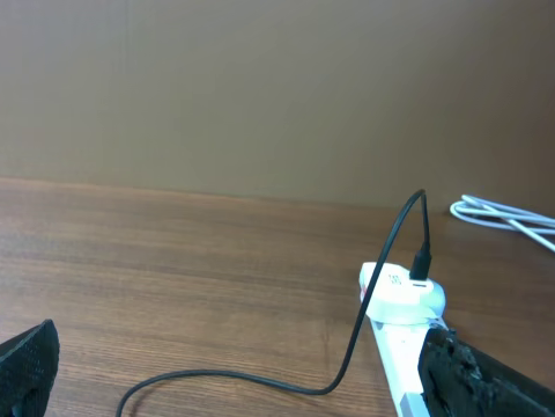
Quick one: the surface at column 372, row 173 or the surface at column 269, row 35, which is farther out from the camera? the surface at column 372, row 173
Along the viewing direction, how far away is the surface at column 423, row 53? about 54.7 centimetres
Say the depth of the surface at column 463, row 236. about 57.8 centimetres
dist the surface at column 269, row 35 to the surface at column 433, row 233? about 37.4 centimetres
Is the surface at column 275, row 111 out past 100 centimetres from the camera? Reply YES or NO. NO
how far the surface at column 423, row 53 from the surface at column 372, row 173 about 18.6 centimetres
